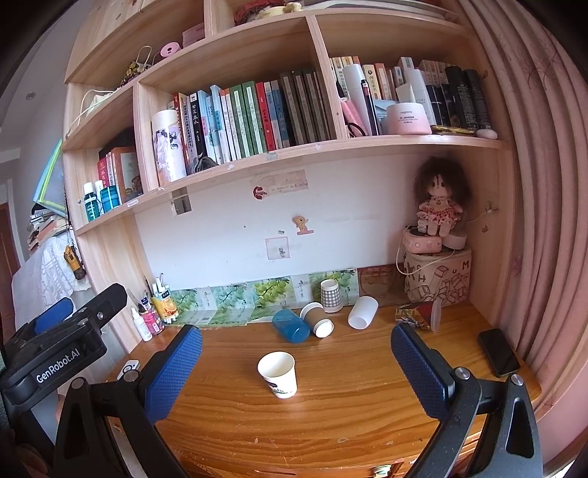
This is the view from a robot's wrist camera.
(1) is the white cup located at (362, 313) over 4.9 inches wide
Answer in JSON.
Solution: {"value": false}
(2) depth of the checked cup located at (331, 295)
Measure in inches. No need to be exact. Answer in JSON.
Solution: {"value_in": 26}
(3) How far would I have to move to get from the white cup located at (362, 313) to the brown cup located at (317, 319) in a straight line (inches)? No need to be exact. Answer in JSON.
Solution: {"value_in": 5}
